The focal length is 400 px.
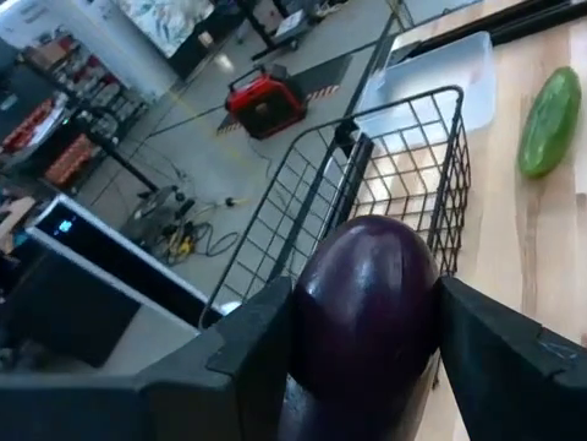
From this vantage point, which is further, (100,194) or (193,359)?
(100,194)

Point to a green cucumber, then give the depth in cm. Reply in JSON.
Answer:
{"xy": [550, 120], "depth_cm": 39.2}

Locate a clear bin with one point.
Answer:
(442, 75)

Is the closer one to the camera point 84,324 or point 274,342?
point 274,342

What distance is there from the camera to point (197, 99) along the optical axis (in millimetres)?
5091

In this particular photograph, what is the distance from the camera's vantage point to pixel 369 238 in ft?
0.331

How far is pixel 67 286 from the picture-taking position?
102.47 inches

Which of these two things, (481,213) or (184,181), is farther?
(184,181)

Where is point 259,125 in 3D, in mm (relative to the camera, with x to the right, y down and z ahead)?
(-257, -746, 3163)

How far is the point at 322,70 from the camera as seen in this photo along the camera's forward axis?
3381 millimetres

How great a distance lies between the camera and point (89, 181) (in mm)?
4937

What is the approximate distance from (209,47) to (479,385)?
666.9cm

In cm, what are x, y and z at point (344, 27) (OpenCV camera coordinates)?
(48.4, -181.9, 371.5)

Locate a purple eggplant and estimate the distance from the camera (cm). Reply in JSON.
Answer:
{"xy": [365, 305], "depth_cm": 9.3}

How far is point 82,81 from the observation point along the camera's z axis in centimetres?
498.1

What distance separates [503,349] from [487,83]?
50.6 cm

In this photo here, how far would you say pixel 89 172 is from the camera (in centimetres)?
476.5

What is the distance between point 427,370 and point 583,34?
23.56 inches

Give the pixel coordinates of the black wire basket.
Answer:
(361, 195)

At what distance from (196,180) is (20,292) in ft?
5.067

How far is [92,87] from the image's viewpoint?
5054 mm
